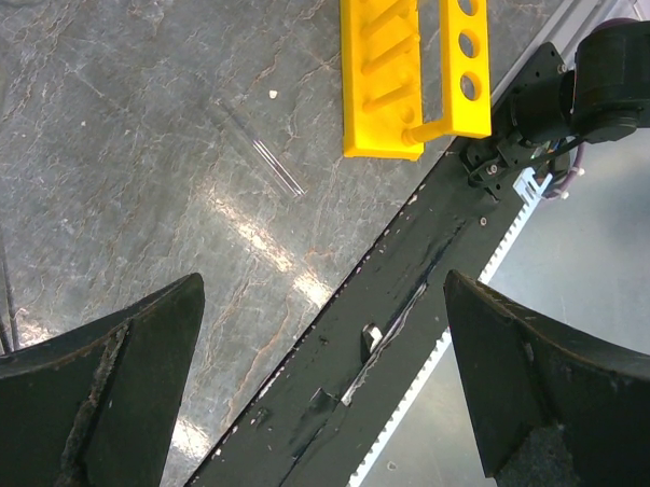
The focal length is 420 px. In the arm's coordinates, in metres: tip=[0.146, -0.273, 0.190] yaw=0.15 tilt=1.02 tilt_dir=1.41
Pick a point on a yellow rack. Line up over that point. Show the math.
Yellow rack: at (381, 39)
Where the gripper would land: (216, 271)
Offset right in the picture ≈ 0.133 m
Offset up in the picture ≈ 0.199 m
Picture right, in the arm's axes = (cos(yaw), sin(yaw)) = (cos(0.15), sin(0.15)) = (0.989, 0.149)
Picture up, in the arm's axes = (-sin(yaw), cos(yaw)) = (-0.149, 0.989)
Move = offset right · picture right + offset up · picture up = 0.133 · (0.989, 0.149) + 0.199 · (-0.149, 0.989) = (0.102, 0.217) m
New position = tip + move = (0.146, -0.273) + (0.102, 0.217) = (0.248, -0.056) m
Length of the move = √(0.102² + 0.217²) = 0.240 m
Lined up to begin with (within 0.02 m)? 0.240 ≥ 0.02, so no
